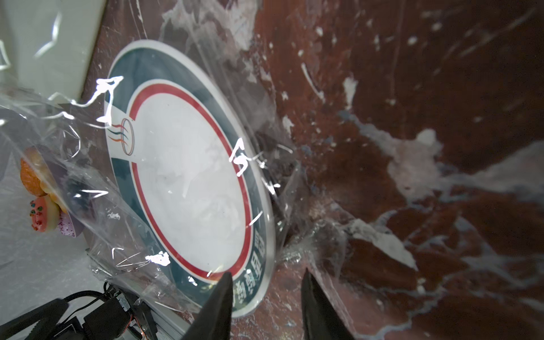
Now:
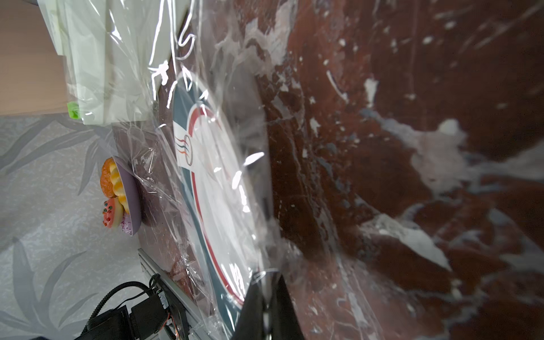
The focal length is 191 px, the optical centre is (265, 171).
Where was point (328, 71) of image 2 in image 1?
[303, 64]
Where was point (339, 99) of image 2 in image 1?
[314, 98]
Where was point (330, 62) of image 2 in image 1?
[305, 53]
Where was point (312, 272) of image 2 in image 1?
[285, 272]
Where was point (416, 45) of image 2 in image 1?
[400, 45]
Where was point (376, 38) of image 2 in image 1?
[358, 31]
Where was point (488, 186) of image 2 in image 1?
[457, 196]
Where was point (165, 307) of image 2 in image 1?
[126, 309]
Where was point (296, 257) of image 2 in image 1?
[269, 259]
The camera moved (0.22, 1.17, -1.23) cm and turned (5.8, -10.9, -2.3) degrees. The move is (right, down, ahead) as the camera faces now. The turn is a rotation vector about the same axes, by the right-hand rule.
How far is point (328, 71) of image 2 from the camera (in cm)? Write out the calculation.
Match in image 1: (303, 64)
Lens distortion: small, but non-square pixels can throw off triangulation
Estimated depth ≈ 9.0 cm
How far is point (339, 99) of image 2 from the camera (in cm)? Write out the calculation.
Match in image 1: (314, 98)
Lens distortion: small, but non-square pixels can throw off triangulation
Estimated depth ≈ 8.9 cm
